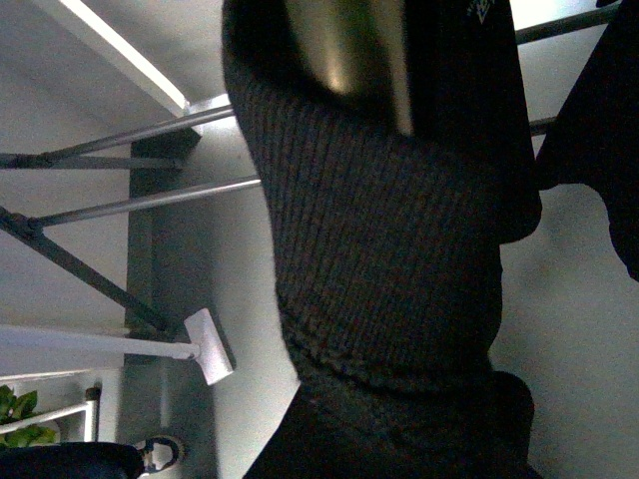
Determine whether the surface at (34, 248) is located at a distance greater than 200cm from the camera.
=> nope
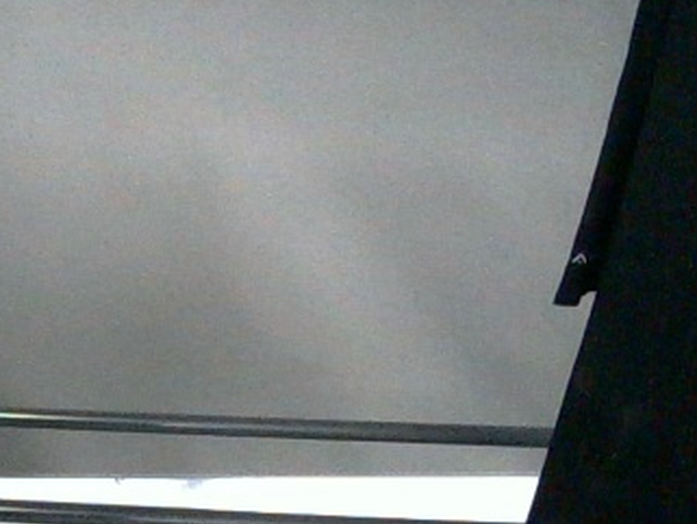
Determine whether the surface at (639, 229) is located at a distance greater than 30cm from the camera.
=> yep
